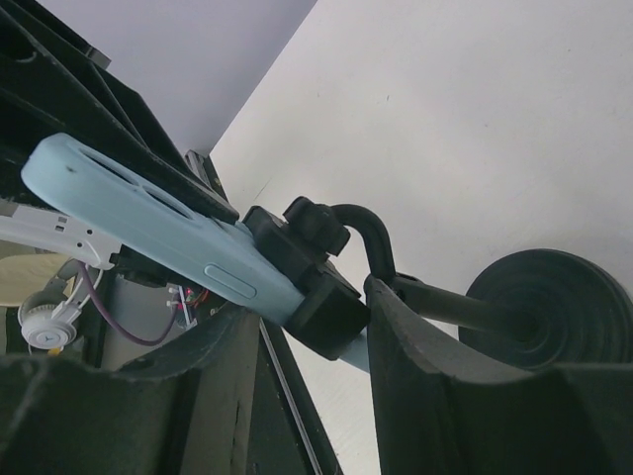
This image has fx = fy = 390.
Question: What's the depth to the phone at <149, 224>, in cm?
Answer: Around 9.6 centimeters.

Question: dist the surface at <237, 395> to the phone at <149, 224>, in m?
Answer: Around 0.050 meters.

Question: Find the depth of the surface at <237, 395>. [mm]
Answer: Around 102 millimeters.

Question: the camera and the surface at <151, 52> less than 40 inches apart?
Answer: Yes.

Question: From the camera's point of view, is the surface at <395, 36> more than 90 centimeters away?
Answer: No.

